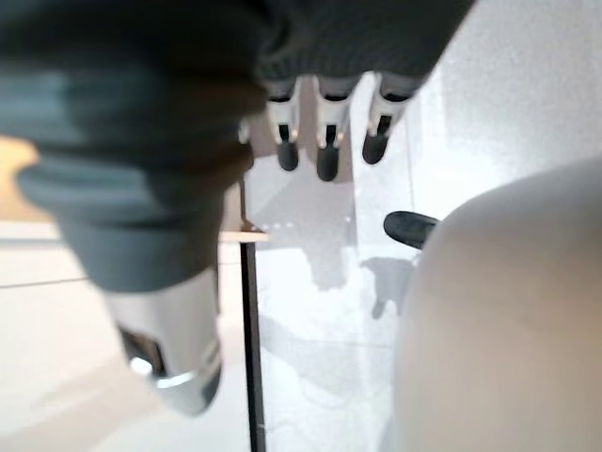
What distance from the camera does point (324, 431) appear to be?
68.1cm

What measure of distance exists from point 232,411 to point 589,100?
884 millimetres

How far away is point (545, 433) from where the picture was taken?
0.401ft

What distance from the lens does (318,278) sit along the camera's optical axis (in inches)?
27.19

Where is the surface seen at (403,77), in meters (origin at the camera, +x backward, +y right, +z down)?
(-0.096, 0.037, -0.052)

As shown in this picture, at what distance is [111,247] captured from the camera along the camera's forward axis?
66mm

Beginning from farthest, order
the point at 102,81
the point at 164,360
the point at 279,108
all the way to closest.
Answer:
the point at 279,108, the point at 164,360, the point at 102,81

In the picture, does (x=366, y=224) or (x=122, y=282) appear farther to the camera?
(x=366, y=224)

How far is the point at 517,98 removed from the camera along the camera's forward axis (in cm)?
54.7

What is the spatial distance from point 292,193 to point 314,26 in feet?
2.190

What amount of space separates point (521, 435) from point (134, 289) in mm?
167

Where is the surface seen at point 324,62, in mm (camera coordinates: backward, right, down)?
(-79, 10, -47)

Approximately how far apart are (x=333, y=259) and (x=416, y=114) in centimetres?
35.0

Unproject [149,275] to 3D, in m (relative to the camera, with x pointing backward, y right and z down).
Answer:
(-0.072, -0.033, 0.009)

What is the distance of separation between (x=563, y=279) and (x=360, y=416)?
0.624 m

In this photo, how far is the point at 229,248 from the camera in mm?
648

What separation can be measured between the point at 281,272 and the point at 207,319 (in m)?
0.632

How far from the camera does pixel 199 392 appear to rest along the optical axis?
0.112 metres

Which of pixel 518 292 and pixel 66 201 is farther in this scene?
pixel 518 292

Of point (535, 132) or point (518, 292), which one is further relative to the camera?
point (535, 132)

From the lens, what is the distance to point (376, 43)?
0.075 m

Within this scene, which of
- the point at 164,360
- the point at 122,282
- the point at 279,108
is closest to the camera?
the point at 122,282

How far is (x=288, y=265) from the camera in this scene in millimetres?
723
